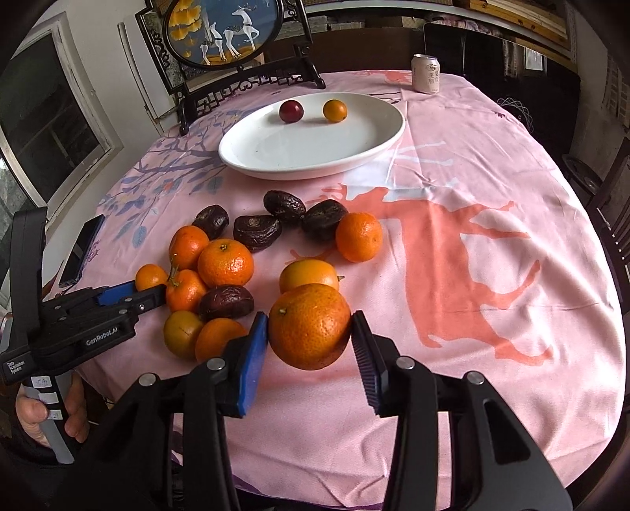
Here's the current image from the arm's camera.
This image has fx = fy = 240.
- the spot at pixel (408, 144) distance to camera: 0.272 m
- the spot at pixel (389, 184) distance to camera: 0.235 m
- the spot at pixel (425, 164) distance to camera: 0.244 m
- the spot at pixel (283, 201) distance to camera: 0.200 m
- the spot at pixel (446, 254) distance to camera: 0.174 m
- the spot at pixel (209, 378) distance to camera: 0.066 m
